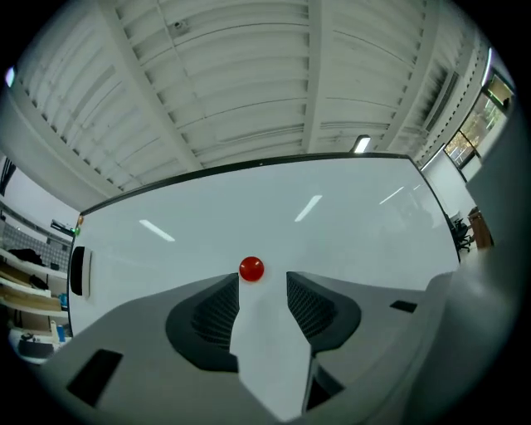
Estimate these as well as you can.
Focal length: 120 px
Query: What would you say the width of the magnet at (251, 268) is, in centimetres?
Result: About 3.0 centimetres
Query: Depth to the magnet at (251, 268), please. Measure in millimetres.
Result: About 142 millimetres
